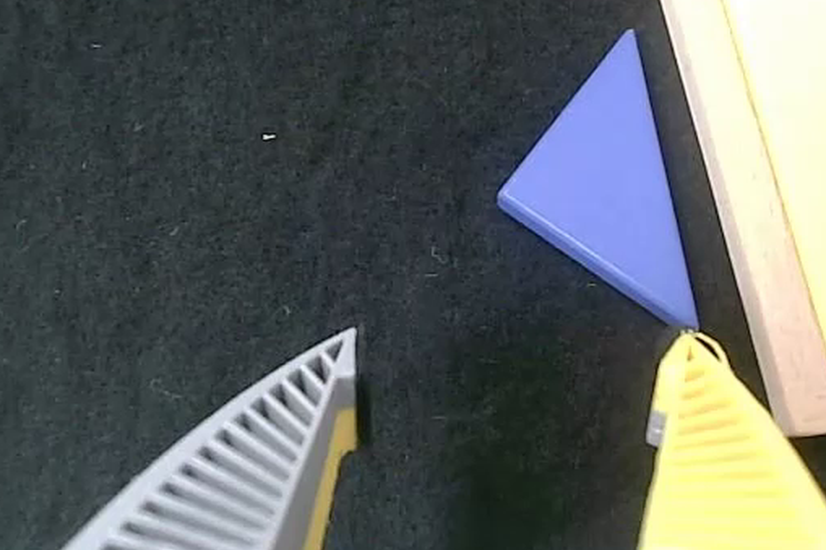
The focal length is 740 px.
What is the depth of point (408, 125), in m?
0.166
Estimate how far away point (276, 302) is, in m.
0.159
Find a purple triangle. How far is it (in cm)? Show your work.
Location: (606, 184)
Endpoints: (505, 212), (665, 177)
Span in the image = √((665 − 505)² + (212 − 177)²) = 164 px
Real span ≈ 3.3 cm
Depth = focal length × real span / span in the image = 740 × 3.3 / 164 = 14.9 cm
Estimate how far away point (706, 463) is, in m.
0.102
